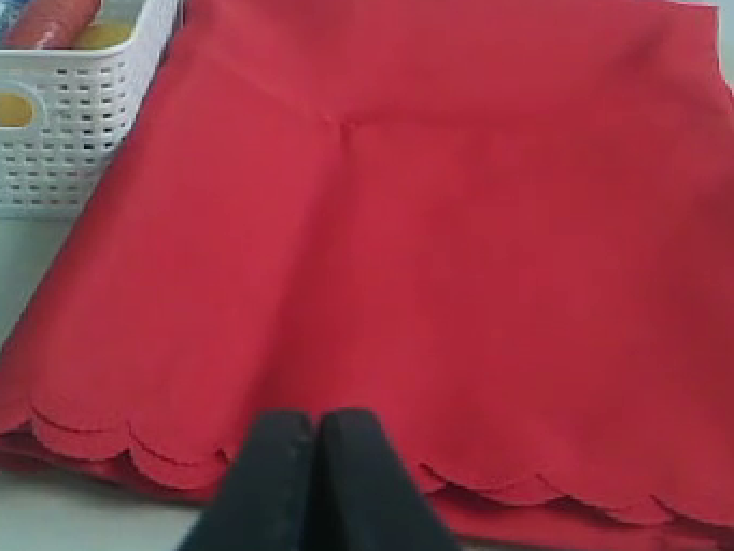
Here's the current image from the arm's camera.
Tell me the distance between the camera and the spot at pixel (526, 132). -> The spot at pixel (526, 132) sits about 54.5 cm away.
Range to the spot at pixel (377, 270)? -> It's about 44.2 cm away.
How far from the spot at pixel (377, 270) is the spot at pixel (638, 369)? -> That's roughly 11.0 cm.
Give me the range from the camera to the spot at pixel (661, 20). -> Estimated at 62.1 cm.
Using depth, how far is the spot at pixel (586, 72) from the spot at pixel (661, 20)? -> 6.7 cm or so.
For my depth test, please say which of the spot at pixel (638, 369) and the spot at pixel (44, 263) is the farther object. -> The spot at pixel (44, 263), by depth.
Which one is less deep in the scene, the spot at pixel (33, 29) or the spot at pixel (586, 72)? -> I'd say the spot at pixel (33, 29).
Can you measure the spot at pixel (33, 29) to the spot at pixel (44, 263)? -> I get 11.8 cm.
